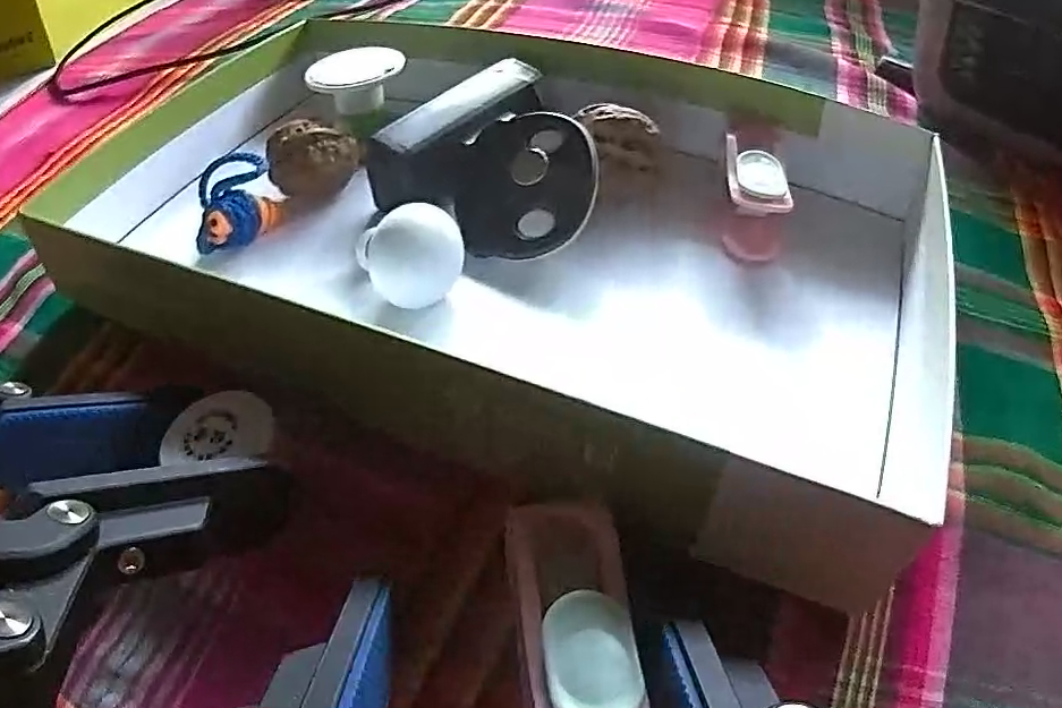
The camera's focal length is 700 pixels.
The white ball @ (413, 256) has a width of 2.4 cm.
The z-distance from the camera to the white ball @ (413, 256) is 16.3 cm.
